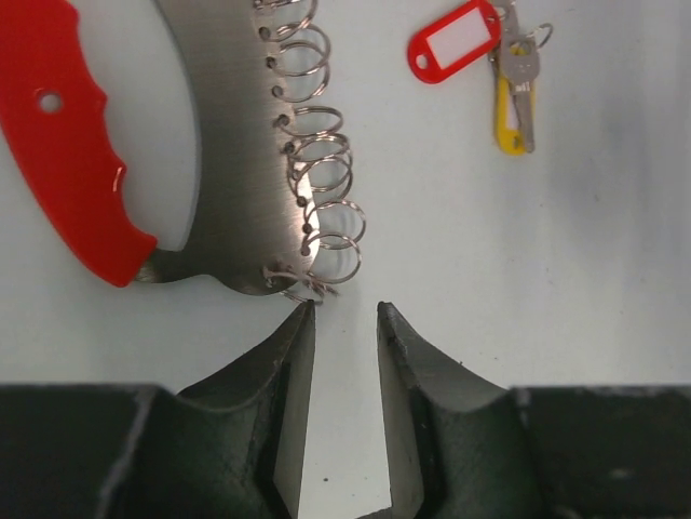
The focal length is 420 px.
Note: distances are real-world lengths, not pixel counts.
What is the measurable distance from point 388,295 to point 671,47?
0.221 meters

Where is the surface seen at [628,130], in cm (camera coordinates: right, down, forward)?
(15.4, -7.3, 22.9)

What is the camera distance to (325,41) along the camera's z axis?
0.158m

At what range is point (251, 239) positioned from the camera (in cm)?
15.2

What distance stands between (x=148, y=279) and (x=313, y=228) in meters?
0.060

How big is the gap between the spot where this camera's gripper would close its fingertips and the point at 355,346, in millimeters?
32

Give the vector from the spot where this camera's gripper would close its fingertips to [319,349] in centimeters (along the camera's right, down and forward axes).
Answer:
(-1.0, 1.7, 2.1)

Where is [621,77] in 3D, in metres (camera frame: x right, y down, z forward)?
(0.146, -0.099, 0.223)

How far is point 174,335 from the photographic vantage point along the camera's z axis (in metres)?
0.148

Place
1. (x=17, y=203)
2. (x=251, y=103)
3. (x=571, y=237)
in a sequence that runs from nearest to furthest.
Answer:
(x=17, y=203) < (x=251, y=103) < (x=571, y=237)

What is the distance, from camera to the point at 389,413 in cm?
11.6

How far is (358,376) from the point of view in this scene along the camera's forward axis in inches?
7.01

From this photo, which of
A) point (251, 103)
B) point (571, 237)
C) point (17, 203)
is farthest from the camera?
point (571, 237)

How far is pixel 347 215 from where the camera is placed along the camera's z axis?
0.169 m

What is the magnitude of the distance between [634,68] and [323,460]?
0.255 meters

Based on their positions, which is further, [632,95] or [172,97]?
[632,95]

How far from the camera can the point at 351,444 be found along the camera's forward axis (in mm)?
180

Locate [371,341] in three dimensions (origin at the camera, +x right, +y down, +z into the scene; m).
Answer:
(0.010, 0.033, 0.179)

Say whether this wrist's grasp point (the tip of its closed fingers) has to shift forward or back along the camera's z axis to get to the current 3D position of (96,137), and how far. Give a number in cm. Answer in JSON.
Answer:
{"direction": "back", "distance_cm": 1.9}

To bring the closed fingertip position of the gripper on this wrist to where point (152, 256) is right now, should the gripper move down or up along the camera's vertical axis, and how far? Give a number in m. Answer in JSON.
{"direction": "up", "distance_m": 0.020}

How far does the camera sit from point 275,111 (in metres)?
0.153

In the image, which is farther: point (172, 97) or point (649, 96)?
point (649, 96)

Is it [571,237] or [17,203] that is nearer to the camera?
[17,203]

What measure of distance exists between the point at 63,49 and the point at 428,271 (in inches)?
5.95

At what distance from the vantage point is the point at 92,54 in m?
0.130

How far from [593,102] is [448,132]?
3.67 inches

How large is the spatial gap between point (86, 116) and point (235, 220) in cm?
5.5
